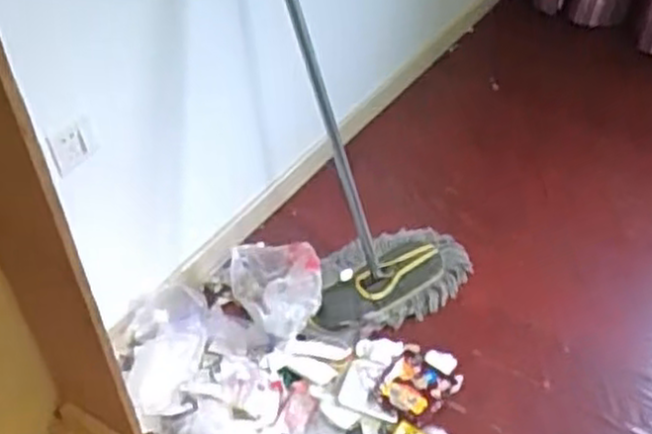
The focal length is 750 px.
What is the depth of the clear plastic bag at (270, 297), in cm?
169.0
